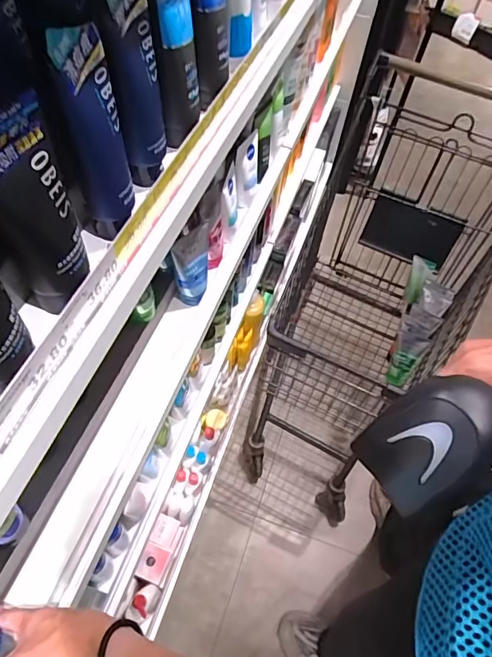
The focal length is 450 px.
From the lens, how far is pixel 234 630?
116.3cm

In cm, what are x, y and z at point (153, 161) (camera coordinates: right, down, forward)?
(-8.9, -16.0, 43.7)

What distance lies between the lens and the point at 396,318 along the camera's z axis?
1263 mm

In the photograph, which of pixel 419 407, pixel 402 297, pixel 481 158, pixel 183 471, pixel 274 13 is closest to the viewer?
pixel 419 407

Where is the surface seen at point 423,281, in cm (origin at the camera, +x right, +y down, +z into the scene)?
(46.7, -12.3, 119.4)

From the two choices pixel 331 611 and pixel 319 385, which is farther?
pixel 331 611

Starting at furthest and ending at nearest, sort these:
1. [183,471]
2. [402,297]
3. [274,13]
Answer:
[402,297] > [183,471] > [274,13]

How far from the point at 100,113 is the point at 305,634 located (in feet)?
4.02

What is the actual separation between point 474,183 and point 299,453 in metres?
0.91

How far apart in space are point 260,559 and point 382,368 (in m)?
0.64

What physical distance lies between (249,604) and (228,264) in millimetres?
892

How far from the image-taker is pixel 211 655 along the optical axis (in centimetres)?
112.9

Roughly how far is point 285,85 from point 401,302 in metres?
0.67

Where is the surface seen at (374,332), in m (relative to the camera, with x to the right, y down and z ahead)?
(0.346, 0.010, 1.220)

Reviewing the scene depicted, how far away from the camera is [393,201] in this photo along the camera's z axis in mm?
1160

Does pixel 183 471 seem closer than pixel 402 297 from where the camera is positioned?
Yes

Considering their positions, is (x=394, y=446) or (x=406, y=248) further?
(x=406, y=248)

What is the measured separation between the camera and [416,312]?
109.0 centimetres

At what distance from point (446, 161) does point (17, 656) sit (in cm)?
113.4

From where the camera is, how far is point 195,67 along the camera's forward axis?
45.1cm

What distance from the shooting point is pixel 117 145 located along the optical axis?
14.01 inches

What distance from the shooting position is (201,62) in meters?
0.50

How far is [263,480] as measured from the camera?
1.38 metres
